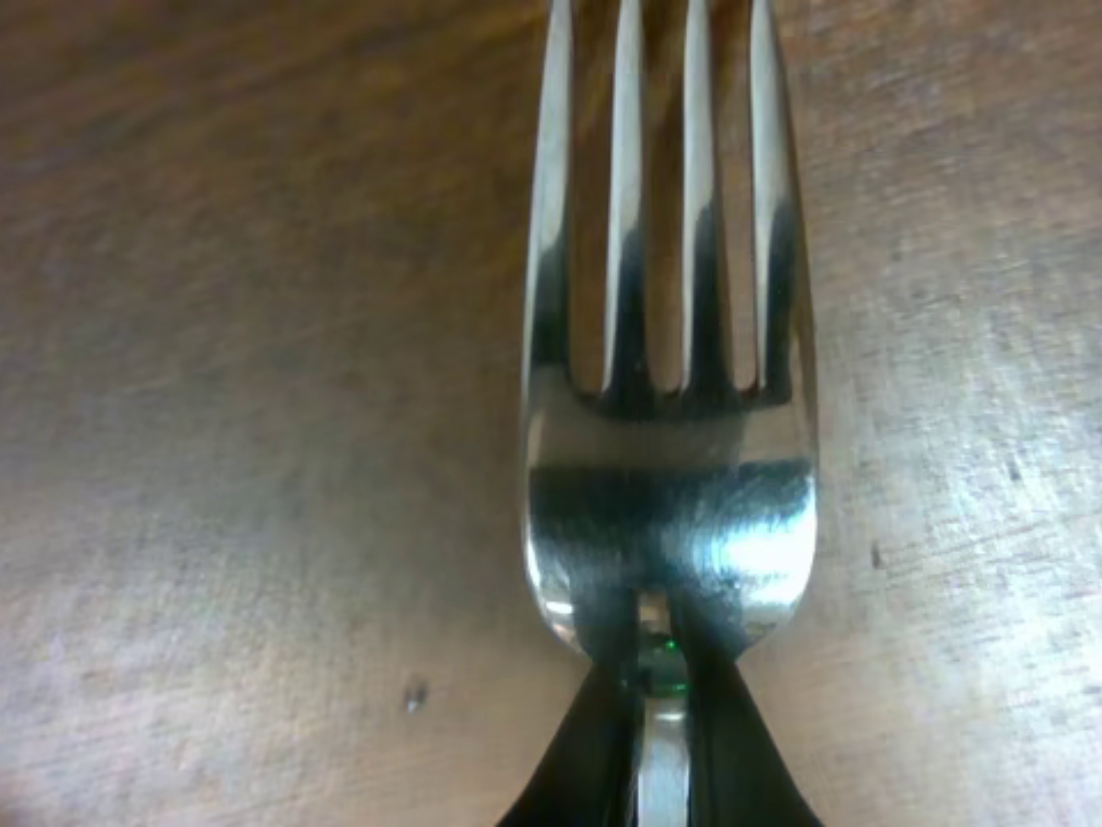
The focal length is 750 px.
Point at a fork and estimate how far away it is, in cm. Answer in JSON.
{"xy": [669, 469], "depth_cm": 7.8}
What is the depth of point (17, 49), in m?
0.066
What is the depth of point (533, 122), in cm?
7.0
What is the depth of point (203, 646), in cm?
10.0
